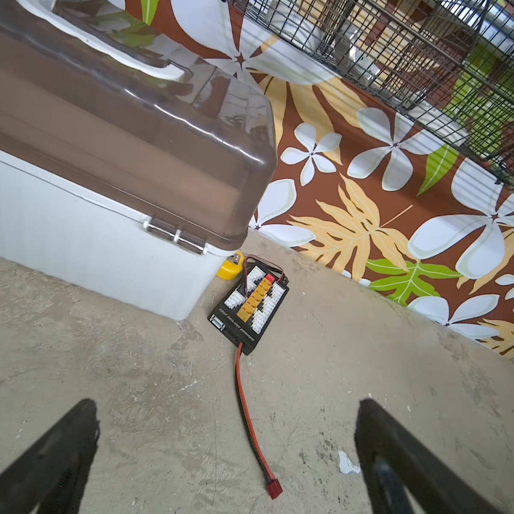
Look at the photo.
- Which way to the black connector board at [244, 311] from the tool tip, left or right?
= right
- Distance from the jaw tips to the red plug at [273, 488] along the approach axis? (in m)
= 0.086
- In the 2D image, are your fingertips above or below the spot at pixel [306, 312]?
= below
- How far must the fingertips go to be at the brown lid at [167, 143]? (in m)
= 0.173
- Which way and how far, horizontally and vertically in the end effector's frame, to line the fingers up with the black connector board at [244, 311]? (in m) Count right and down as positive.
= [0.027, 0.144]
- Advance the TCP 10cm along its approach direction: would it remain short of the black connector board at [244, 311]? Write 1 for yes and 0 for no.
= 1
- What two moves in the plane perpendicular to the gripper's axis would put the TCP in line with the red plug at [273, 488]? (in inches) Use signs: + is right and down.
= [1.8, 8.4]
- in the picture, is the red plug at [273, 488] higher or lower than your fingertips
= lower
